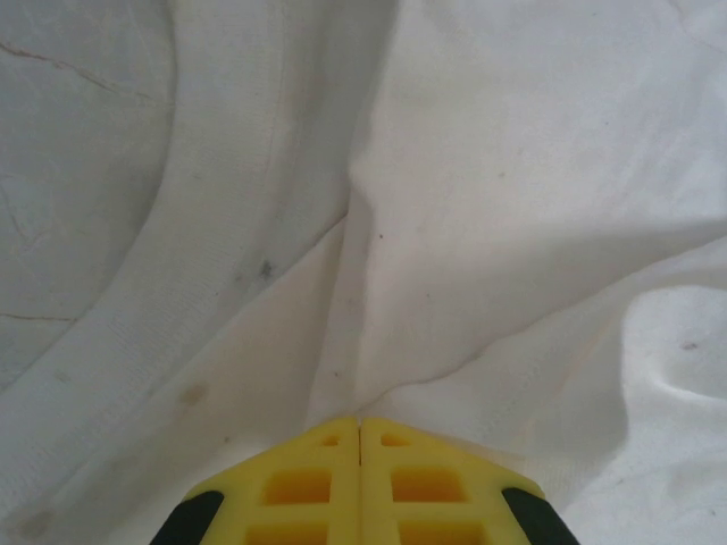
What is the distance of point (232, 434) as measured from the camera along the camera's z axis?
104mm

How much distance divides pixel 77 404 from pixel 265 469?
0.176ft

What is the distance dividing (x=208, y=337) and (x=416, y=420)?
5.4 centimetres

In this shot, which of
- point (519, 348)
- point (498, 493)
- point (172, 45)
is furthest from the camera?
point (519, 348)

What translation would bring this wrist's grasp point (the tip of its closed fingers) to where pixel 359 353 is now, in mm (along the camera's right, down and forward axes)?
(0, -16, 15)

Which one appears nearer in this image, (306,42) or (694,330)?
(306,42)

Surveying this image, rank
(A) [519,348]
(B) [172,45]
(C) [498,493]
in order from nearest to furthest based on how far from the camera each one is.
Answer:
(C) [498,493]
(B) [172,45]
(A) [519,348]

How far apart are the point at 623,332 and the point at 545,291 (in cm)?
2.9

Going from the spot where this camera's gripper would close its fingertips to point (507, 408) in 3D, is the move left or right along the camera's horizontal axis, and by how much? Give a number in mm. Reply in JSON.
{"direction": "right", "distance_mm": 39}

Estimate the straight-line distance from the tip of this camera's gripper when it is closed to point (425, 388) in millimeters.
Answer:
27

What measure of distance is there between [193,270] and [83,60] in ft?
0.16

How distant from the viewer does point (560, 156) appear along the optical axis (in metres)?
0.13

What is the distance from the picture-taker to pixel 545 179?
0.12 m

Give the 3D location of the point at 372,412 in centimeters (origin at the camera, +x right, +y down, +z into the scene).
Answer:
(0.4, 3.3, 10.7)

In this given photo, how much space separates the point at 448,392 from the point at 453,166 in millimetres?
58

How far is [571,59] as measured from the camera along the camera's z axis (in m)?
0.13

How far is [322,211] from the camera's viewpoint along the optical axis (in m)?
0.11

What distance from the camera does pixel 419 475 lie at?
7.1cm

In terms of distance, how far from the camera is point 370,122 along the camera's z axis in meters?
0.11

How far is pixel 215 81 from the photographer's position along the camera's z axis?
98mm

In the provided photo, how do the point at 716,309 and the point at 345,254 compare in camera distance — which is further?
the point at 716,309

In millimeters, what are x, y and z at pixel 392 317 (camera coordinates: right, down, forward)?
(9, 11, 112)

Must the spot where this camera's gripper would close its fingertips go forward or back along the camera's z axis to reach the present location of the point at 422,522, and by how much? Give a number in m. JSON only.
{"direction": "back", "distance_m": 0.035}

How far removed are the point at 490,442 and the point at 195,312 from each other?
80 millimetres

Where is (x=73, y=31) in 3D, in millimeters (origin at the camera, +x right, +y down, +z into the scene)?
(-56, -48, 88)

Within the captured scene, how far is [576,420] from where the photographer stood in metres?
0.13

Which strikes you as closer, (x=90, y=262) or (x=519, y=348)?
(x=90, y=262)
